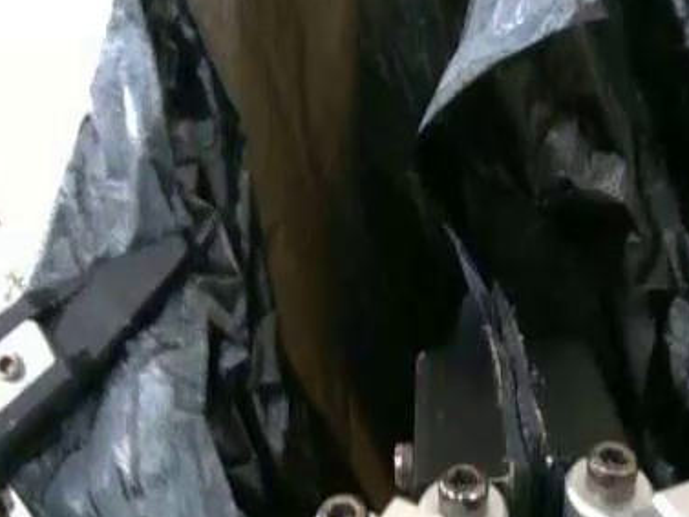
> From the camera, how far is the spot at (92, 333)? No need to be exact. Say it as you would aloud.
five inches
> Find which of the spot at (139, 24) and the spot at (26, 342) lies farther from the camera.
the spot at (139, 24)
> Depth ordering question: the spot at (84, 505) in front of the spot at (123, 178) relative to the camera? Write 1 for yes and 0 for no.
1
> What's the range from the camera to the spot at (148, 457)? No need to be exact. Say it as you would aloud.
five inches
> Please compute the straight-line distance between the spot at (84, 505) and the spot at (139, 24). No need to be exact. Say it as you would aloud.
four inches
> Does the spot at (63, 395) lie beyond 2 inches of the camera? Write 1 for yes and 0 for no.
1
